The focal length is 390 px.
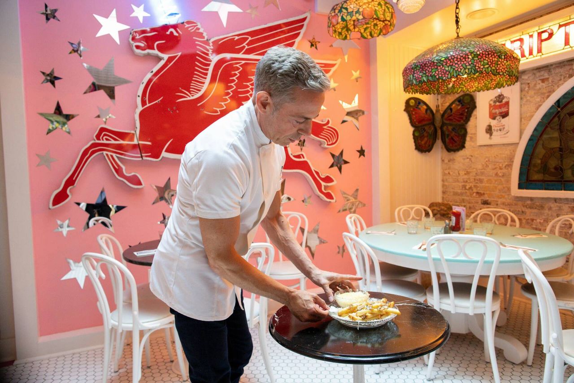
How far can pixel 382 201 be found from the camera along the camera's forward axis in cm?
436

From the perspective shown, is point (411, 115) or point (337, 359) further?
point (411, 115)

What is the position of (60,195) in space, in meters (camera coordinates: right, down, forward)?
(-1.77, 0.03, 3.03)

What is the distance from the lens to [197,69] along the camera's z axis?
3465 mm

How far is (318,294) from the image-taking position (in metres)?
1.46

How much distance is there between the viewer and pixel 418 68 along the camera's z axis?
283cm

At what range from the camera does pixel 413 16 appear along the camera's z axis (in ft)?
12.7

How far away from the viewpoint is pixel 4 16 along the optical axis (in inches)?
111

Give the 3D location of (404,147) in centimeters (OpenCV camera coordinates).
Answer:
(141, -53, 467)

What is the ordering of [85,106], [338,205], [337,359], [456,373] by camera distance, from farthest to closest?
[338,205] → [85,106] → [456,373] → [337,359]

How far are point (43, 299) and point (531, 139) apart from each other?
15.1 ft

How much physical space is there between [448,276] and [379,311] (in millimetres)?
1371

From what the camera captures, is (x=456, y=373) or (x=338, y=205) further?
(x=338, y=205)

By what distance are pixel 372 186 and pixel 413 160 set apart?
74 centimetres

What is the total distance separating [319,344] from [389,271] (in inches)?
89.6

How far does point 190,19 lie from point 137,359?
2.75 meters

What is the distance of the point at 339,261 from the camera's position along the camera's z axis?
4.24 m

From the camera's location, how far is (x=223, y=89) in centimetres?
358

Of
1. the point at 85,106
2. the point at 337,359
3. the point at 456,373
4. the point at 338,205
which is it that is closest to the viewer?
the point at 337,359

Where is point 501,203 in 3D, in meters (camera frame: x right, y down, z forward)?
(2.32, 0.13, 4.21)

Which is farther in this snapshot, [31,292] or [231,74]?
[231,74]

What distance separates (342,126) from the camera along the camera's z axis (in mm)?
4195

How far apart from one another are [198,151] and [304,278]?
7.48 feet
